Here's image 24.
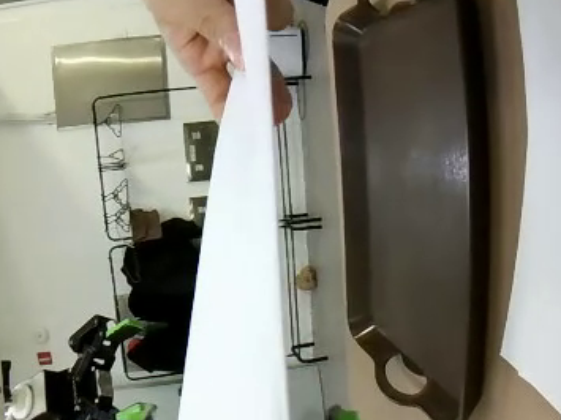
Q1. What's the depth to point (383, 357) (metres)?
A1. Approx. 0.62 meters

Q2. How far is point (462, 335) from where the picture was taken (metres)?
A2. Approx. 0.47 meters

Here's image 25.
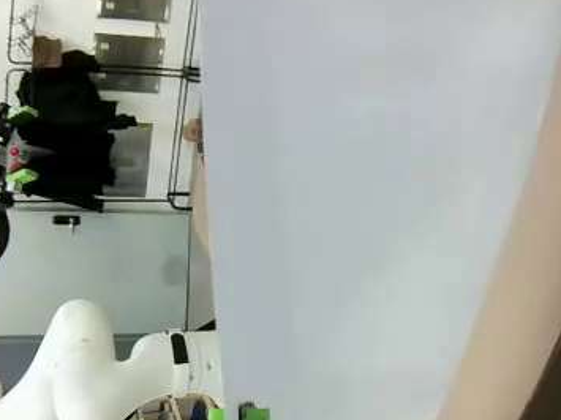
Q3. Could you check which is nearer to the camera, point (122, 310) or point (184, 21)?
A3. Point (184, 21)

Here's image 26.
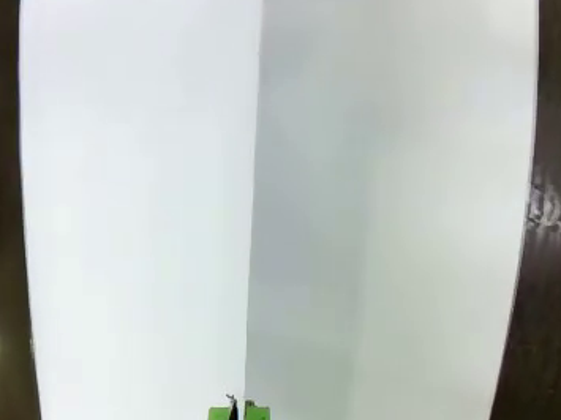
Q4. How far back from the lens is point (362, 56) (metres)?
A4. Approx. 0.16 meters

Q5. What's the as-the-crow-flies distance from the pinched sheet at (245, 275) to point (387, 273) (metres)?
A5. Approx. 0.05 meters

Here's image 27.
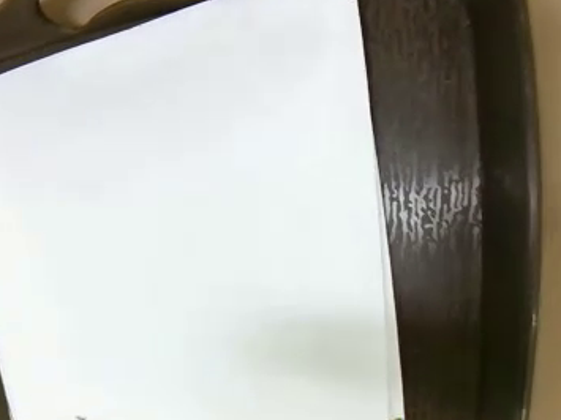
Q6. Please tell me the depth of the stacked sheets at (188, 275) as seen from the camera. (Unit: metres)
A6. Approx. 0.22 meters

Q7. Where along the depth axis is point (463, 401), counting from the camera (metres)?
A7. Approx. 0.18 meters

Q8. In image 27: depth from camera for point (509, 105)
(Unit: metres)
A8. Approx. 0.15 meters

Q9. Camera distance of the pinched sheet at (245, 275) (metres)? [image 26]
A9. Approx. 0.19 meters

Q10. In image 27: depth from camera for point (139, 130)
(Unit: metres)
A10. Approx. 0.22 meters

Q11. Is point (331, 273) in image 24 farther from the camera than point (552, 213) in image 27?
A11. Yes

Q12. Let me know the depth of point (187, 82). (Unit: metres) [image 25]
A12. Approx. 4.50 meters

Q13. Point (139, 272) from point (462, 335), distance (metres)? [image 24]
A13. Approx. 3.77 meters

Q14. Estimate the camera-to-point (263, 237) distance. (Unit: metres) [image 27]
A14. Approx. 0.21 meters

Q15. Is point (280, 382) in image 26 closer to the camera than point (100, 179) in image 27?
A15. Yes

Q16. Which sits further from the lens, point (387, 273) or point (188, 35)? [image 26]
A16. Point (188, 35)

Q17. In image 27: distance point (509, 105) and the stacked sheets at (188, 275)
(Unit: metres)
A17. Approx. 0.13 meters

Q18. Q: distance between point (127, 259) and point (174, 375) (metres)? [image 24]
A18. Approx. 1.00 meters

